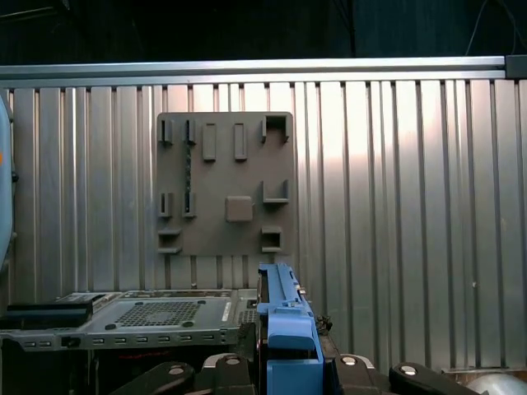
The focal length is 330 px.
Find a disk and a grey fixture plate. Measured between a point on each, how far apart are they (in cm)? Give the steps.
Disk: pixel (284, 325), depth: about 12.3 cm
Grey fixture plate: pixel (224, 185), depth: about 49.2 cm
Offset in the image plane: about 9.8 cm
Depth offset = 49.2 - 12.3 = 36.9 cm
Straight-line distance = sqrt(offset in the image plane^2 + depth offset^2) = sqrt(9.8^2 + 36.9^2) = 38.2 cm
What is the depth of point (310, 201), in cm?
50.4
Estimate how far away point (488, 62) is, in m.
0.51
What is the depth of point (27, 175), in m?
0.50
